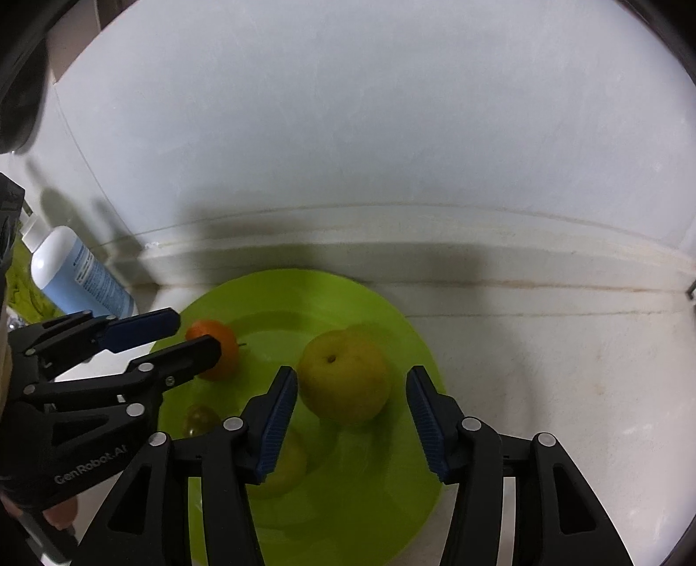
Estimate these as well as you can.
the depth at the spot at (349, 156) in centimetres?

14.5 cm

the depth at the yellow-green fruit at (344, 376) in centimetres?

11.0 cm

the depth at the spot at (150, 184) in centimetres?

15.8 cm

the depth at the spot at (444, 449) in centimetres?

6.4 cm

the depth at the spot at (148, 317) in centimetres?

12.8 cm

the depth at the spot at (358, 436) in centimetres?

13.5 cm

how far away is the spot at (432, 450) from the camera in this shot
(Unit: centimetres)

7.0 cm

